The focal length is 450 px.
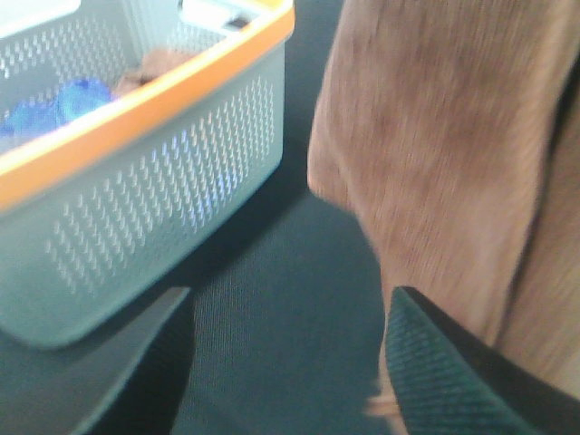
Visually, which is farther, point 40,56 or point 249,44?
point 40,56

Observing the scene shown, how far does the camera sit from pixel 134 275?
392mm

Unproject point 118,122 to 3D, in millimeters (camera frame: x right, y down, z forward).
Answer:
(-111, -51, 294)

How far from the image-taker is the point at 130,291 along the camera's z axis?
398 mm

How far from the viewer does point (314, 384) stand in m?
0.354

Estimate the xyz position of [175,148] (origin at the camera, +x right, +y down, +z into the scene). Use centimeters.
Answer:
(-9.0, -4.2, 35.5)

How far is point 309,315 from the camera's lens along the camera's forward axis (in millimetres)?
396

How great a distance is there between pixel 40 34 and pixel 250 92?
0.265 meters

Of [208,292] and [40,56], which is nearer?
[208,292]

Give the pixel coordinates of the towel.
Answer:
(444, 154)

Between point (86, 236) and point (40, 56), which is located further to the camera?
point (40, 56)

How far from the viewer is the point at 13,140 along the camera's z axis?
0.455 meters

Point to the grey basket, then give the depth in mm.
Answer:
[137, 208], 355 mm

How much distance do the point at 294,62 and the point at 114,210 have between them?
45.4 cm

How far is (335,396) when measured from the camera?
34.8 cm

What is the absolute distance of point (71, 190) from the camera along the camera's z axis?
296 mm

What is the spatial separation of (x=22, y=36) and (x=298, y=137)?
0.320 meters

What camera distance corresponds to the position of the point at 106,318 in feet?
1.289

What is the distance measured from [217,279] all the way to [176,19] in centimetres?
32.7
